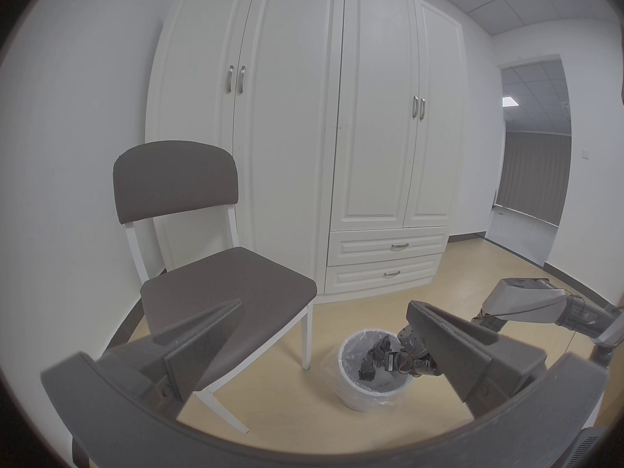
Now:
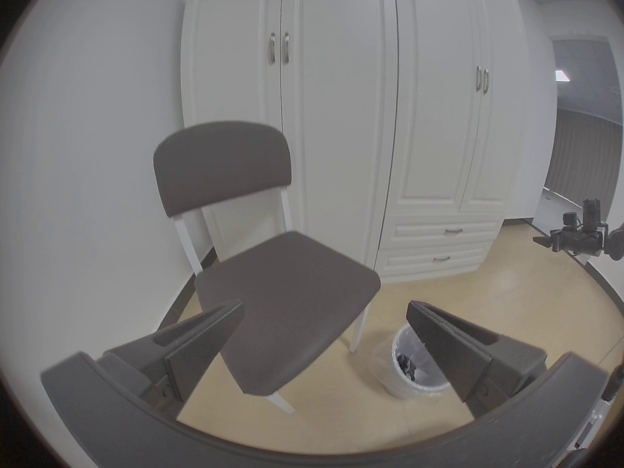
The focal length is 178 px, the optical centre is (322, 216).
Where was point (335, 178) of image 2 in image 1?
[280, 199]
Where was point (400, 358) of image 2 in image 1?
[349, 368]
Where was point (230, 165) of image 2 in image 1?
[180, 180]
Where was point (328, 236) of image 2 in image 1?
[276, 255]
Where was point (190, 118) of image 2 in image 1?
[151, 137]
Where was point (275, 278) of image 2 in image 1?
[216, 287]
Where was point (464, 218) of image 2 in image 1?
[408, 233]
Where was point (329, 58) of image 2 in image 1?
[278, 90]
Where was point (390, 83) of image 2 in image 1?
[330, 113]
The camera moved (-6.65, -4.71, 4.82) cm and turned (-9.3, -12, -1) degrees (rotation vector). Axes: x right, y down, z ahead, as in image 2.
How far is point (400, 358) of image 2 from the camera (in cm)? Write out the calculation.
Match in image 1: (349, 368)
Lens distortion: too large to triangulate
Estimated depth ≈ 42.5 cm
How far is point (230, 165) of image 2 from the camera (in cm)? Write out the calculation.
Match in image 1: (180, 180)
Lens distortion: too large to triangulate
Estimated depth ≈ 42.4 cm
